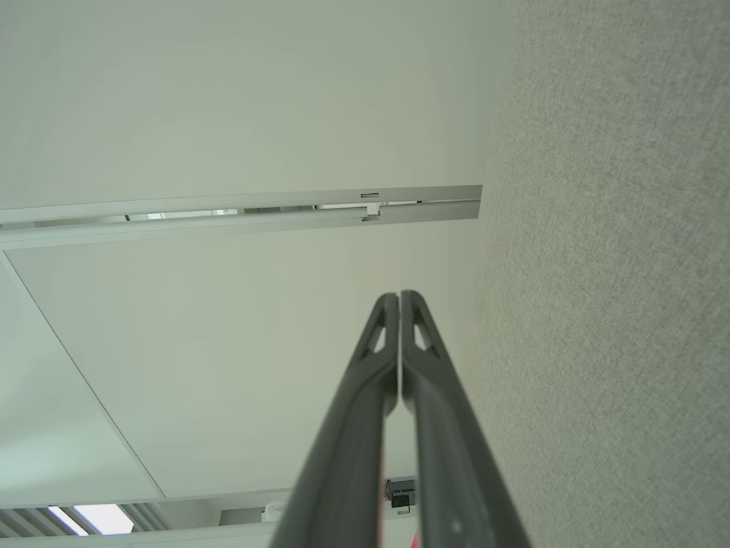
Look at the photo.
[request] From this vantage point, how far off is pixel column 96, row 211? Answer in metres.
[reply] 0.751
[request] Estimate depth: pixel column 511, row 99. Answer in metres.
[reply] 0.314
[request] Pixel column 70, row 460 is how far from pixel column 511, row 99? Answer in metres.
[reply] 1.570
[request] For this image, determine the depth of pixel column 70, row 460. Answer in metres.
[reply] 1.209
[request] Kindly provide the distance between pixel column 546, row 487 and pixel column 658, row 517. Answer in metres.
[reply] 0.113
[request] Judging from the image, how far is pixel column 273, row 389 from pixel column 96, row 211? Answer in metres.
[reply] 0.594
[request] Camera-to-pixel column 273, row 389 range? Answer in metres.
[reply] 1.045
[request] Range to pixel column 42, row 474? Answer in metres.
[reply] 1.251
